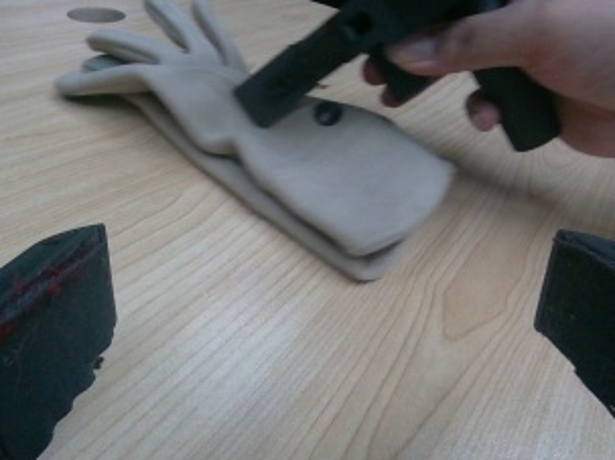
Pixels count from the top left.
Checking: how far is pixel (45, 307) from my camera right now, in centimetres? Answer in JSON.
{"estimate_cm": 6}
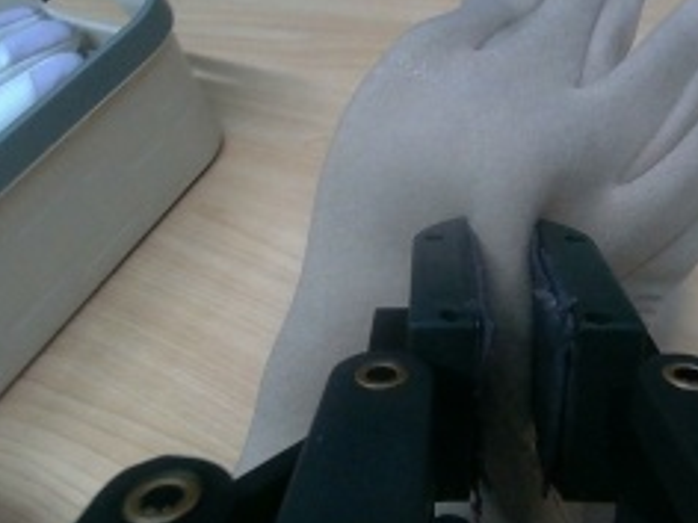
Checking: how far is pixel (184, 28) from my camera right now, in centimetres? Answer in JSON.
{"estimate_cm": 44}
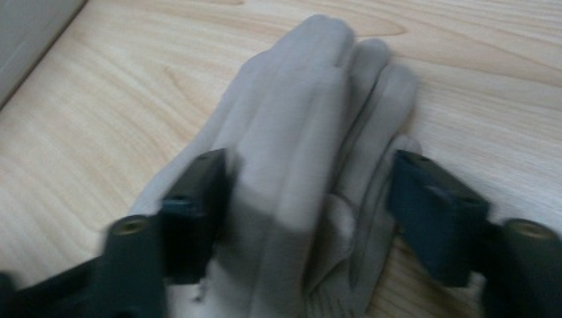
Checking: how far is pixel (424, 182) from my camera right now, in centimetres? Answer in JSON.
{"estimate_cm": 7}
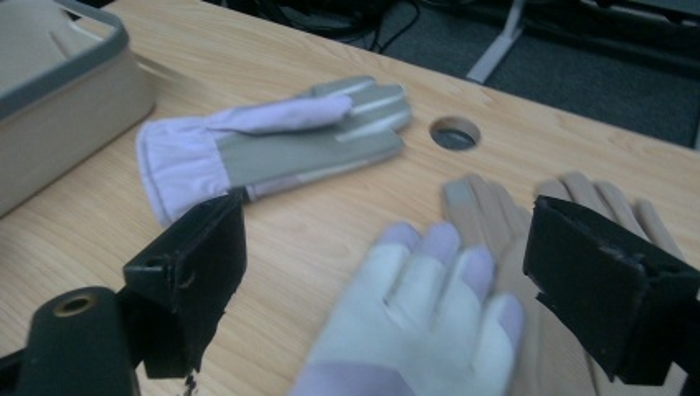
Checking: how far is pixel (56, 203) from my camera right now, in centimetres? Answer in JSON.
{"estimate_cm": 31}
